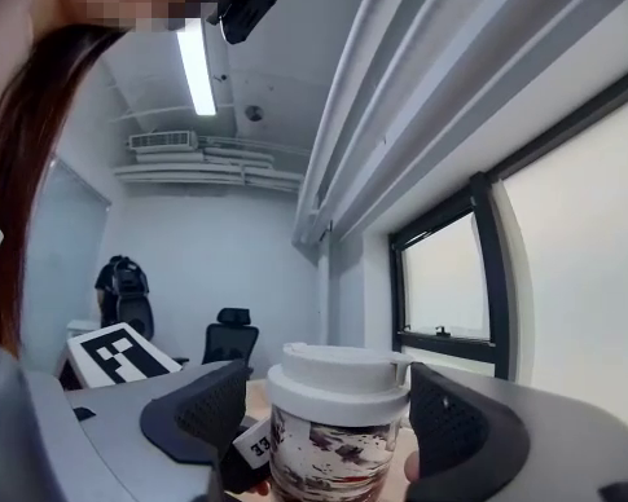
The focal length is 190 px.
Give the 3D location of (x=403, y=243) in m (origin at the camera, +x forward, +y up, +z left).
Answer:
(1.502, 0.066, -0.722)

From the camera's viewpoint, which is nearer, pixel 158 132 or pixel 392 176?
pixel 392 176

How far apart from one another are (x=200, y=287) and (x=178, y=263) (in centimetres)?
46.3

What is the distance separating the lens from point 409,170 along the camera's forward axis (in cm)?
105.3

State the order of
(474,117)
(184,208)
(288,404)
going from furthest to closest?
(184,208) → (474,117) → (288,404)

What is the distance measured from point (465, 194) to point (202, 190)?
10.162 feet

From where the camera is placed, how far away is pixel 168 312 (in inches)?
81.98

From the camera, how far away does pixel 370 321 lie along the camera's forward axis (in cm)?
144.1

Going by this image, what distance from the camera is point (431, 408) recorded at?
0.176 ft

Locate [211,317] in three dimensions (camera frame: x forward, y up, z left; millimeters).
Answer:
(2190, -806, 1278)

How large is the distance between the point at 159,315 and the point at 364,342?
8.036 ft

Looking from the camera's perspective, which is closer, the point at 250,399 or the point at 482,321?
the point at 250,399

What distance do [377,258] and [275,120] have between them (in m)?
2.062

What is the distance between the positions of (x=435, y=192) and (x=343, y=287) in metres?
1.322

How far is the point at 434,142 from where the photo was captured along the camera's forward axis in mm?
839

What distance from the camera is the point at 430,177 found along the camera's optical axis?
3.007ft

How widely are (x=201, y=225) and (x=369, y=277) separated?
7.550ft

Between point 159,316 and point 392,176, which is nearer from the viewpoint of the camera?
point 392,176

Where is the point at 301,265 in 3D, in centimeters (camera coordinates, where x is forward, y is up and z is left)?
(263.3, -20.0, 17.5)

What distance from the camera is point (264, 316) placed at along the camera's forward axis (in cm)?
233.7

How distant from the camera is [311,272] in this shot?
264.0 centimetres

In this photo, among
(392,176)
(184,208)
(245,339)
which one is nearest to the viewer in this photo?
(392,176)

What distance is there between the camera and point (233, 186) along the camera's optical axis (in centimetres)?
278.1
